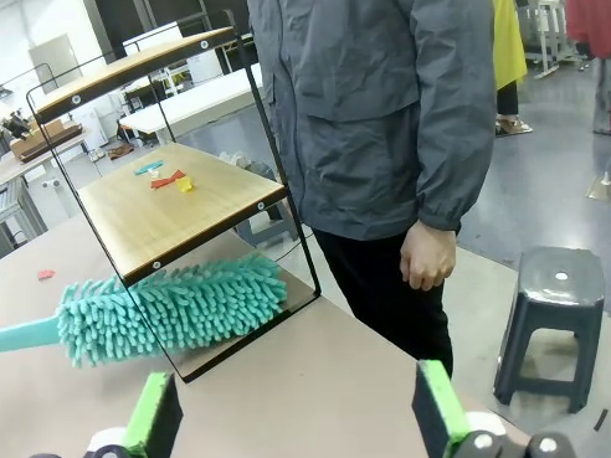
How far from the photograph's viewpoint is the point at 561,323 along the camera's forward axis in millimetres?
1018

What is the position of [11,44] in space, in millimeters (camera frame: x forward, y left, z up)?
(4595, 3780, 2486)

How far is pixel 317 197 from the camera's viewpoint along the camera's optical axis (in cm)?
74.2

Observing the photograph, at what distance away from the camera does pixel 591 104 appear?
2884 millimetres

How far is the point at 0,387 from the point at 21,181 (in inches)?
89.13

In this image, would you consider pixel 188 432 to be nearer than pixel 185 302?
Yes

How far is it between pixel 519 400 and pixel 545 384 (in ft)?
0.31

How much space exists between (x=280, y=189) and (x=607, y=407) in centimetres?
118.0

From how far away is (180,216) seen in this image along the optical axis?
0.50 m

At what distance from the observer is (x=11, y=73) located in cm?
470.5

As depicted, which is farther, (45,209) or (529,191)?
(45,209)

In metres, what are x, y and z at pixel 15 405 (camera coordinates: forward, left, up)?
(0.515, 0.419, -0.254)

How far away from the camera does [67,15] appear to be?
504.6 centimetres

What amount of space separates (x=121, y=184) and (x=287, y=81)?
0.32 m

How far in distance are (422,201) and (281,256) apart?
5.938ft

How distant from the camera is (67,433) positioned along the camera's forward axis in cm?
45.6

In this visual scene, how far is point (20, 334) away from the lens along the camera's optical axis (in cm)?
43.3

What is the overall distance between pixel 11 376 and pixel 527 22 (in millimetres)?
4905

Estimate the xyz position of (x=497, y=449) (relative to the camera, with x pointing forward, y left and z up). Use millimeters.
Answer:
(91, -47, -52)

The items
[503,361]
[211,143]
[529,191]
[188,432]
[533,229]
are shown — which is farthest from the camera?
[211,143]

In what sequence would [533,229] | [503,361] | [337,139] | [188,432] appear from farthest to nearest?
1. [533,229]
2. [503,361]
3. [337,139]
4. [188,432]

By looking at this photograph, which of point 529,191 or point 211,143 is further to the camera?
point 211,143

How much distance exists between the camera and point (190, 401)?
0.47 metres
